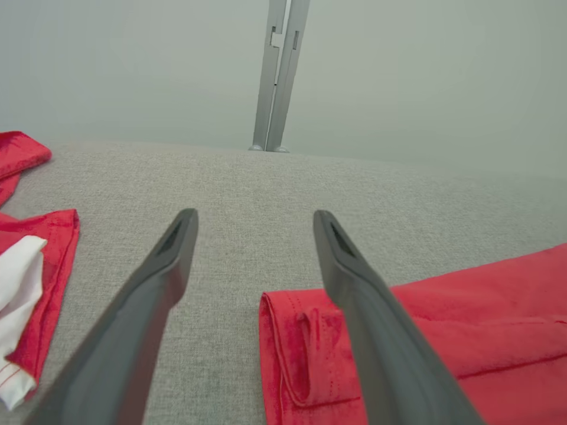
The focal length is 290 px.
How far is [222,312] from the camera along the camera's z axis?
19.1 cm

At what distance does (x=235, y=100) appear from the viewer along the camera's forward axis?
64.9 cm

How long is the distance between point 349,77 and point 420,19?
0.568ft

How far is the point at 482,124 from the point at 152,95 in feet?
2.724

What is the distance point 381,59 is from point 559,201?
1.379ft

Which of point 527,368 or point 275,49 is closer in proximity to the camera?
point 527,368

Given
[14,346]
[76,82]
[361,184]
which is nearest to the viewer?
[14,346]

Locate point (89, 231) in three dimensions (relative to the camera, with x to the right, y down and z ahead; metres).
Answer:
(-0.161, 0.016, 0.221)

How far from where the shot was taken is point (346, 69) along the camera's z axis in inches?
25.52

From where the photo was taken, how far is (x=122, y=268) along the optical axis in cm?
19.9

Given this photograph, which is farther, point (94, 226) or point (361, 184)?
point (361, 184)

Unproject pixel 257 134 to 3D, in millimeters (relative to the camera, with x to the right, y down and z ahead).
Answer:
(-65, -196, 711)

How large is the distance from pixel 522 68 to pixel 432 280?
2.497ft

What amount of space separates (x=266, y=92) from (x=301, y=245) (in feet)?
1.650

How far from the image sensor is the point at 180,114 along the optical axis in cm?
64.6

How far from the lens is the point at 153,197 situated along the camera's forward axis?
270 millimetres

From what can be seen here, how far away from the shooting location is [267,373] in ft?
0.537

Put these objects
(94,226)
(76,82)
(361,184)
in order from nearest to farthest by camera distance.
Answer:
(94,226) < (361,184) < (76,82)

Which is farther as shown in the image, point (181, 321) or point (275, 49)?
point (275, 49)

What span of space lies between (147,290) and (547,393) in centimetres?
23.9

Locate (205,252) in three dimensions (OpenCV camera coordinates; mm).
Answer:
(-63, 32, 227)

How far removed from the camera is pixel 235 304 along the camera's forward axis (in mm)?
197

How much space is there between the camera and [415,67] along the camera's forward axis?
0.669 metres
